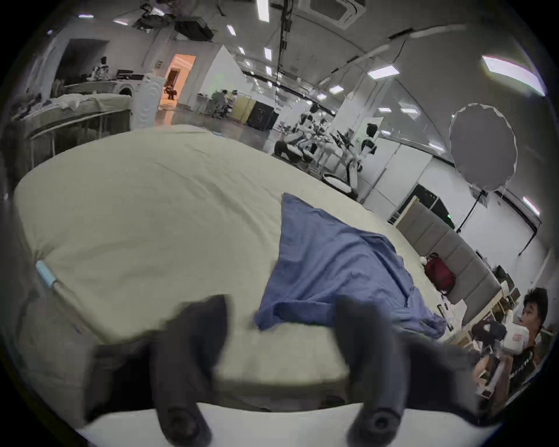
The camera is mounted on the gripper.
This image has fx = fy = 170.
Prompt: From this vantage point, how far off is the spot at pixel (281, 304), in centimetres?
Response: Depth: 21.5 cm.

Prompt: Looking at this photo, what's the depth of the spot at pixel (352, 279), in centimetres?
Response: Around 33.5 cm.

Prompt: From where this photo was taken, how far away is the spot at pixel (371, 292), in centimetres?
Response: Maybe 32.6 cm.

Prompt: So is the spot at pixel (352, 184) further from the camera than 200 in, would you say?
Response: no

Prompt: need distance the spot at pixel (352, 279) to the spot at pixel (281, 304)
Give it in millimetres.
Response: Best guess: 201 mm.

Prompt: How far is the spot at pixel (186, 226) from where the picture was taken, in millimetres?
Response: Around 255 mm.

